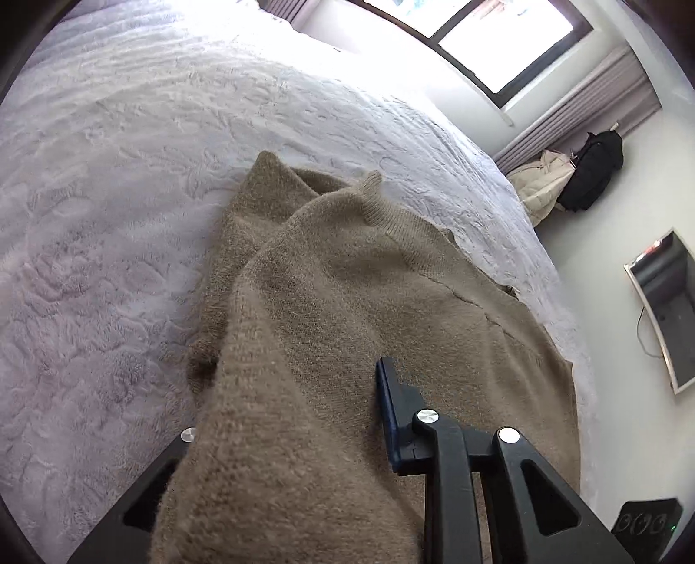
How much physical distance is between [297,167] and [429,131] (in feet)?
1.791

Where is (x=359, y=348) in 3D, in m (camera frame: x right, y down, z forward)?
(0.005, 0.025, 0.124)

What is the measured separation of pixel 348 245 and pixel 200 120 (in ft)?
0.600

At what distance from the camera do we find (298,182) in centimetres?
17.4

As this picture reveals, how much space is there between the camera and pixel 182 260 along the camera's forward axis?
0.117 m

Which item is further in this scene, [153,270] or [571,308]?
[571,308]

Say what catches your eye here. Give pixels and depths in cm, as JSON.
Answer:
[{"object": "white embossed fleece cover", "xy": [130, 243], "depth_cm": 10.2}]

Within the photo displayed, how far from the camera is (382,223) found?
0.190 m

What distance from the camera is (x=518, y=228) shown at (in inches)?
22.86

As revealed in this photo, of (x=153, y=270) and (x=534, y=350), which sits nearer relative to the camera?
(x=153, y=270)

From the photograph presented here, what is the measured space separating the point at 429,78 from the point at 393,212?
1.806 m

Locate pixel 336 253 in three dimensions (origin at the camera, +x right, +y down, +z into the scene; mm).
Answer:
(-7, -24, 149)

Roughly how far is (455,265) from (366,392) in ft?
0.547

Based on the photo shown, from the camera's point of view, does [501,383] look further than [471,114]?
No

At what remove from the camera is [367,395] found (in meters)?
0.111

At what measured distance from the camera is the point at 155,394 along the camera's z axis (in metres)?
0.080

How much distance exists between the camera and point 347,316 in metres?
0.131

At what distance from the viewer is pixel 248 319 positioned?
0.312 feet
